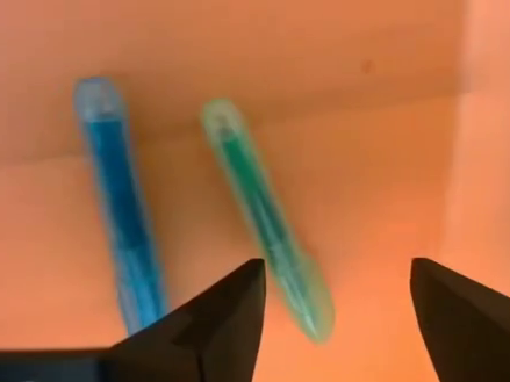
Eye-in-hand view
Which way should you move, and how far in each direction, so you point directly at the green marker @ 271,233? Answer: 22 mm to the left / 8 mm up.
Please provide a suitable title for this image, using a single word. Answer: Markers
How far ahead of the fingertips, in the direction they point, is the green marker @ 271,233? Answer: Approx. 13 mm.
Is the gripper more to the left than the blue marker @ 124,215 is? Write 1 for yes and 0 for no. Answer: 0
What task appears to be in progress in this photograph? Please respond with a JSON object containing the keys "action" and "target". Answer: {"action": "positioning the gripper to grasp", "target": "green marker"}
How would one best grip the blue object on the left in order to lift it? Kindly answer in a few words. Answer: Across its narrow middle.
